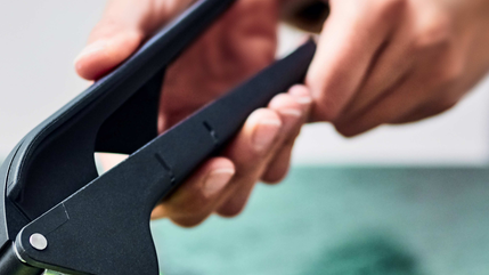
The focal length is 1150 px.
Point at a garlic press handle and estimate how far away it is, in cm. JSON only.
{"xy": [225, 116], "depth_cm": 45.1}
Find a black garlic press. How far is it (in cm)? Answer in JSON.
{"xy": [119, 202], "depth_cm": 39.1}
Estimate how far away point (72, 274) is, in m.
0.374
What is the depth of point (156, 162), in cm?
41.1
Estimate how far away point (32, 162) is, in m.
0.386
